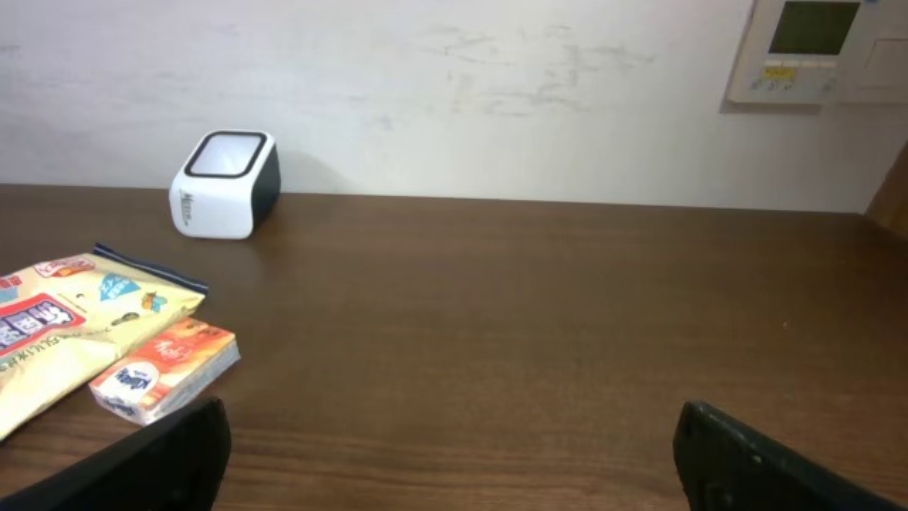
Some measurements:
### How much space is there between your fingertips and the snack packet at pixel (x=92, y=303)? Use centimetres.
38cm

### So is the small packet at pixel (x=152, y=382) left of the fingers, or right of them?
left

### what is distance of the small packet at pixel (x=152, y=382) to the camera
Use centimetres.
29cm

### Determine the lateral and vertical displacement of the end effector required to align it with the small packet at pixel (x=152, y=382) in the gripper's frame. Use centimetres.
19cm left / 12cm down

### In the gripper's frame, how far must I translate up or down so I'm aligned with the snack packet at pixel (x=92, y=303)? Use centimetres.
11cm down

